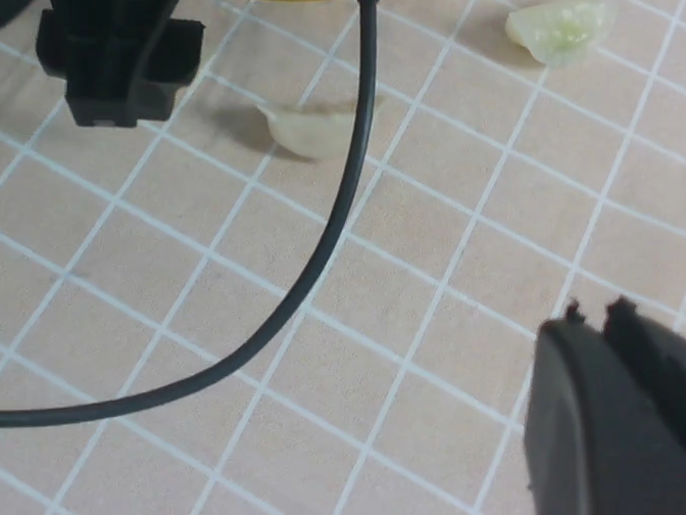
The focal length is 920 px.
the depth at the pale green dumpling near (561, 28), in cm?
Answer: 45.1 cm.
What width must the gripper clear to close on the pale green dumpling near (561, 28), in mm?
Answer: 31 mm.
